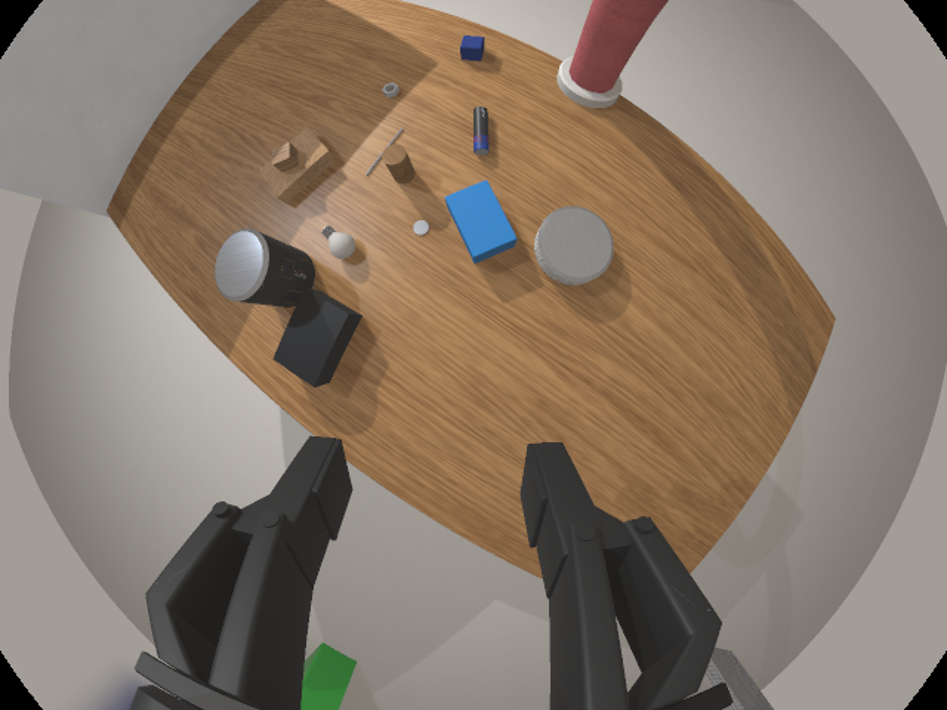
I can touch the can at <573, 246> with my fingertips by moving 125 millimetres right, 46 millimetres up and 274 millimetres forward.
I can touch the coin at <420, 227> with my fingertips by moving 39 millimetres left, 62 millimetres up and 324 millimetres forward.
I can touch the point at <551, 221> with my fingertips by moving 102 millimetres right, 71 millimetres up and 284 millimetres forward.
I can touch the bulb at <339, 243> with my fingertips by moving 128 millimetres left, 51 millimetres up and 295 millimetres forward.
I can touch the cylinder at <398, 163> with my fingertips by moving 59 millimetres left, 135 millimetres up and 297 millimetres forward.
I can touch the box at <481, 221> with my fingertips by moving 29 millimetres right, 68 millimetres up and 286 millimetres forward.
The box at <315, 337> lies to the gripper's left.
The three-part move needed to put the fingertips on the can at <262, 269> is 180 millimetres left, 39 millimetres up and 210 millimetres forward.
